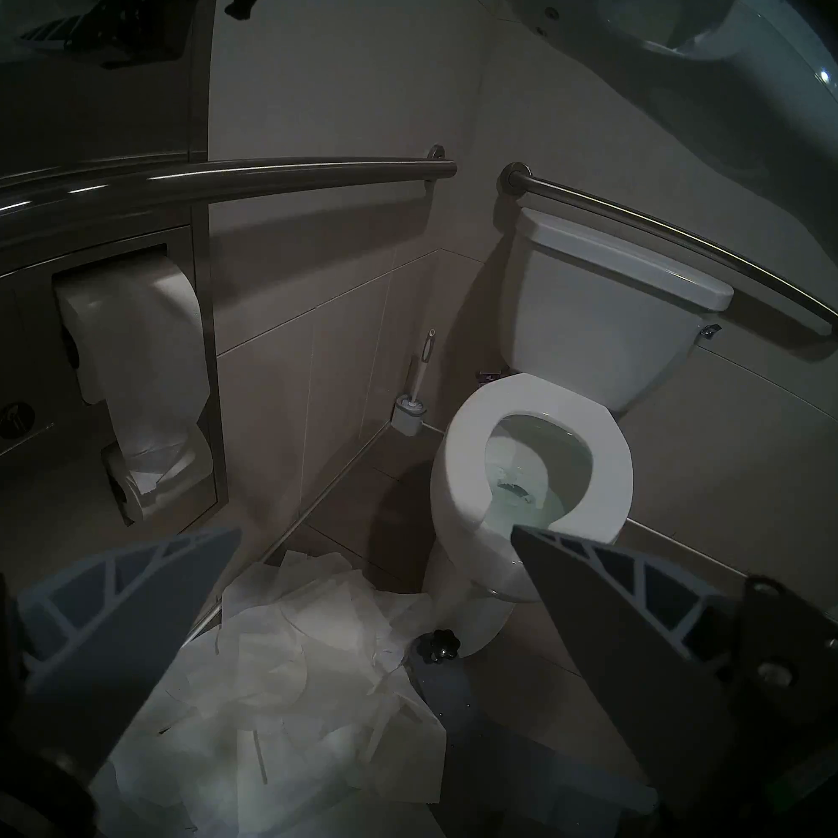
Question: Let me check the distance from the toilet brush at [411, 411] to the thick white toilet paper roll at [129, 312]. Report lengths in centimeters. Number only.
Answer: 110.3

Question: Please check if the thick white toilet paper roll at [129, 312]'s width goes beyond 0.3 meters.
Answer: No.

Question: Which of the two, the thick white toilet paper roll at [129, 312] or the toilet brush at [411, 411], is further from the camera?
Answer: toilet brush

